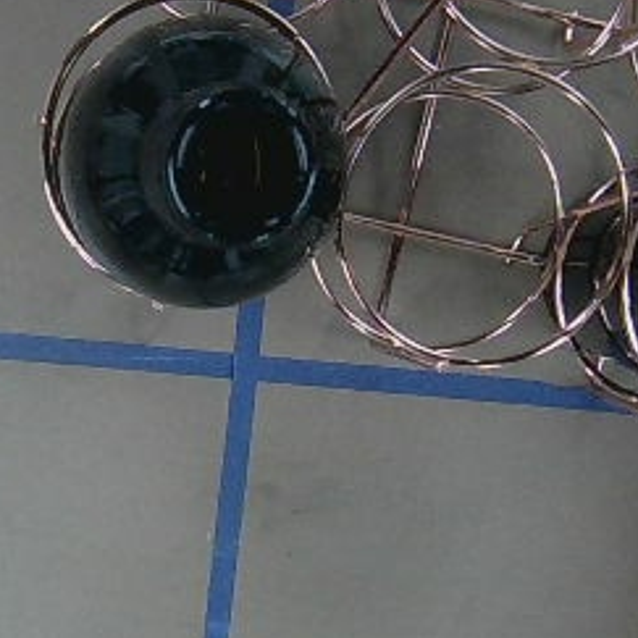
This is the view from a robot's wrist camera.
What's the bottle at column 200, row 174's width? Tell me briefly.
Somewhere near 2.7 in.
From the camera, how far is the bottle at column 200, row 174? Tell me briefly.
Roughly 7.9 in from the viewpoint.
